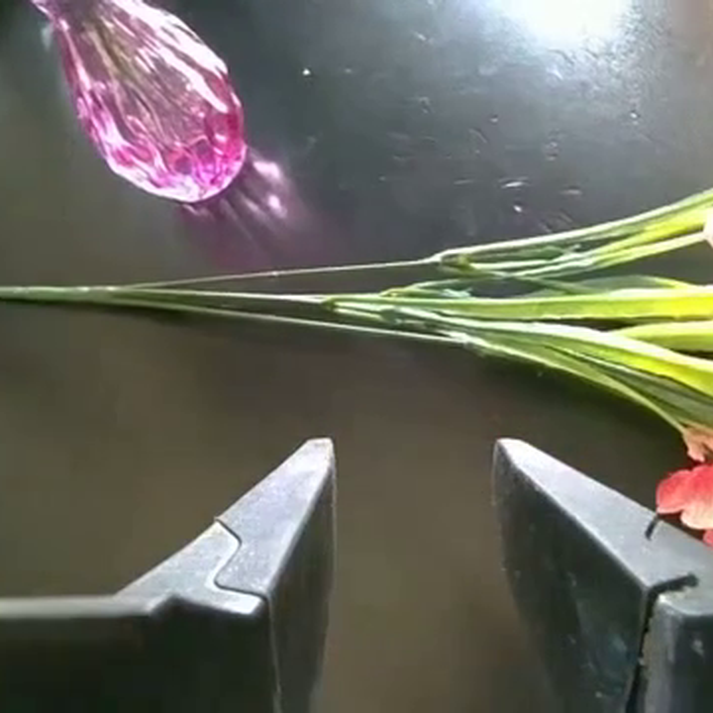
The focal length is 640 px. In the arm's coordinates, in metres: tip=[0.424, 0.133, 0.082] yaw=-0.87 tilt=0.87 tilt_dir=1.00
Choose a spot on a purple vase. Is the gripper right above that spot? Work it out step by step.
Purple vase: pixel (149, 86)
Spot straight below the gripper: (503, 549)
Gap right in the picture ≈ -0.099 m
Gap up in the picture ≈ 0.152 m
Picture right, in the arm's axes = (cos(yaw), sin(yaw)) = (cos(-0.87), sin(-0.87)) = (0.645, -0.764)
Picture up, in the arm's axes = (-sin(yaw), cos(yaw)) = (0.764, 0.645)
Move = gap right × picture right + gap up × picture up = -0.099 × (0.645, -0.764) + 0.152 × (0.764, 0.645) = (0.052, 0.174) m
Goal = tip + move = (0.424, 0.133) + (0.052, 0.174) = (0.476, 0.307) m
Length of the move = √(0.052² + 0.174²) = 0.182 m
Lined up (within 0.02 m)? 0.182 ≥ 0.02, so no
